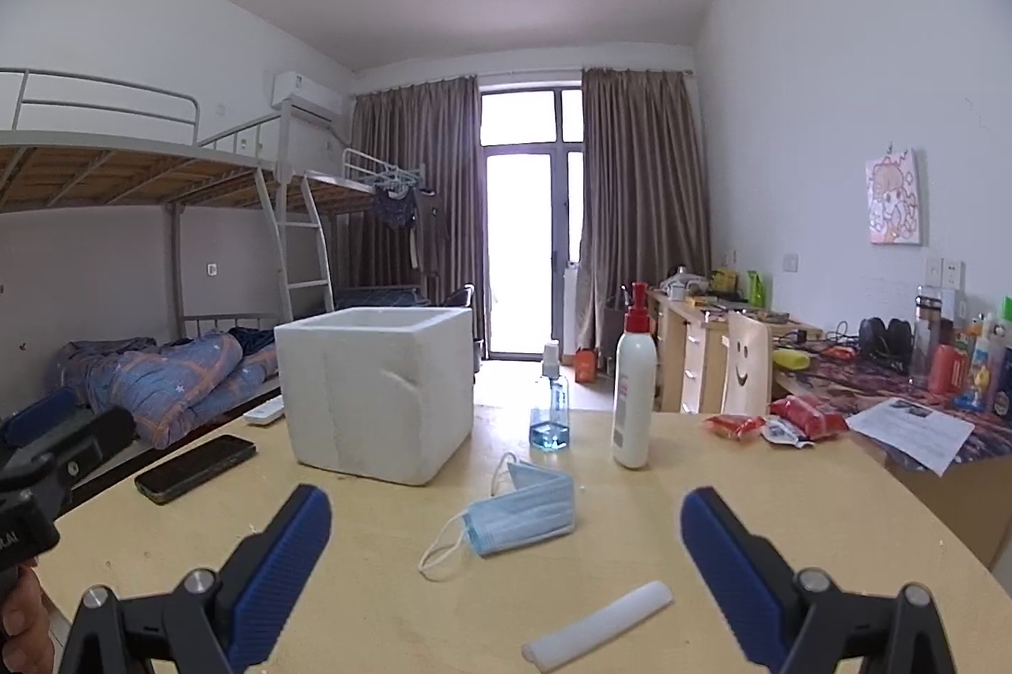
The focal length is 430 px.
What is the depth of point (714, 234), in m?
3.14
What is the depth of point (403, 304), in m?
3.50
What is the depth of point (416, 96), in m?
3.52
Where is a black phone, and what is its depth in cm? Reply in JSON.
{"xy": [195, 468], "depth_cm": 39.8}
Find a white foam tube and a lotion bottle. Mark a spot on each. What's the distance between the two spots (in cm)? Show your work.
White foam tube: at (596, 626), depth ≈ 23.0 cm
Lotion bottle: at (634, 386), depth ≈ 43.1 cm
Offset in the image plane ≈ 16.0 cm
Depth offset = 43.1 − 23.0 = 20.1 cm
Straight-line distance = √(offset in the image plane² + depth offset²) = √(16.0² + 20.1²) = 25.7 cm
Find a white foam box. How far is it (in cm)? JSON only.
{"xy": [374, 393], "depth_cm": 40.3}
